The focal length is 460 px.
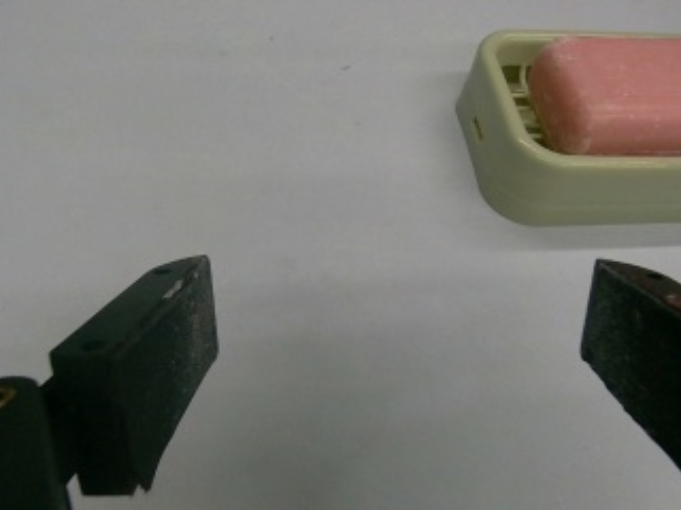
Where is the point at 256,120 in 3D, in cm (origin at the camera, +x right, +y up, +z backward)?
(-3.8, 6.1, -20.8)

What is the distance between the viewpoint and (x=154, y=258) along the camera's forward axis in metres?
0.168

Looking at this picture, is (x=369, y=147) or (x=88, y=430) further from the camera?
(x=369, y=147)

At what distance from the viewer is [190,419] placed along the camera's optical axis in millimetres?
139

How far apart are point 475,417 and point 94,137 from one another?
186mm

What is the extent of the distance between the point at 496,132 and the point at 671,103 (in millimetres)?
63

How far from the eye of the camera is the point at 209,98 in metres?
0.214

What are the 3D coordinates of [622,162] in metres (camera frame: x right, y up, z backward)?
(0.102, 0.034, -0.163)

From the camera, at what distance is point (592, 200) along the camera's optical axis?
17.5 cm

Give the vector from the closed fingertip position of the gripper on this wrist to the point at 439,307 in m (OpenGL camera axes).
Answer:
(0.022, -0.012, -0.052)

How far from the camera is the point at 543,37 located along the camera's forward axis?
0.203 metres

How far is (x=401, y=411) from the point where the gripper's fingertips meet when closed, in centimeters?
5.4

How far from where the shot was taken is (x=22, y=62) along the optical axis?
219 mm

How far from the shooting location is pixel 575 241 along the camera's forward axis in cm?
18.4

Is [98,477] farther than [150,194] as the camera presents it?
No

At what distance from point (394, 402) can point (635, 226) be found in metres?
0.130

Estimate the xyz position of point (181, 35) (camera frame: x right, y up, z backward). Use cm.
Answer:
(-8.1, 11.3, -23.8)

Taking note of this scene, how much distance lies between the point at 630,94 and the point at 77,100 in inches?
9.02

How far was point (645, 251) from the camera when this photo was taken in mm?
183

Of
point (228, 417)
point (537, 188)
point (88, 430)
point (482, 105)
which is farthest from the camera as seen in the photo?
point (482, 105)

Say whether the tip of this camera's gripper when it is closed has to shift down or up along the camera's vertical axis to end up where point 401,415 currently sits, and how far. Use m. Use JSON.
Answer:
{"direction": "down", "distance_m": 0.044}

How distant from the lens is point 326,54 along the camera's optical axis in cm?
23.7

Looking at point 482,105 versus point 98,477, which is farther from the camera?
point 482,105

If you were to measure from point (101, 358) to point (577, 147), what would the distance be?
0.168 m

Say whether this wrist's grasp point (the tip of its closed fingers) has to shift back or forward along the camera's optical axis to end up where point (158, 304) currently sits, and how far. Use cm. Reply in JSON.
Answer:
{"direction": "back", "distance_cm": 3.7}

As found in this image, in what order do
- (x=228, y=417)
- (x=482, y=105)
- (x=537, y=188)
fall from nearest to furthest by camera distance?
(x=228, y=417) < (x=537, y=188) < (x=482, y=105)

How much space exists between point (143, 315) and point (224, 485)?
8.1cm
